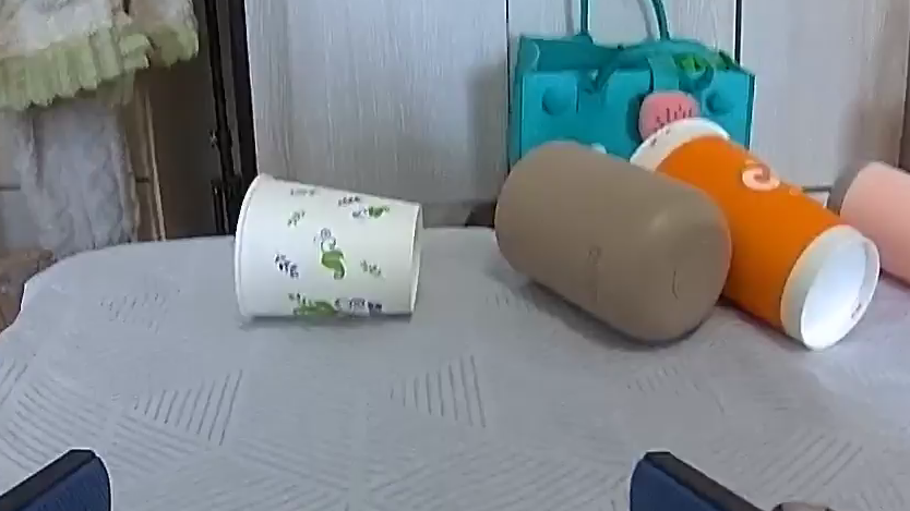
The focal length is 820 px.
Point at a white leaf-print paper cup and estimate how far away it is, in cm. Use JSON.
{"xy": [318, 252], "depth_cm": 37.1}
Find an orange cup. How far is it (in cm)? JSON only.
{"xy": [802, 271], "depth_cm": 33.4}
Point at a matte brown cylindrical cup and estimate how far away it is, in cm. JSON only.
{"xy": [626, 242], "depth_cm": 34.1}
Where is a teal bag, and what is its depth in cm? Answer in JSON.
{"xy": [572, 89], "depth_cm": 89.4}
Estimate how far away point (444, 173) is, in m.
1.13
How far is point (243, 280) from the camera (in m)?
0.38
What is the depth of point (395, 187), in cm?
113.6
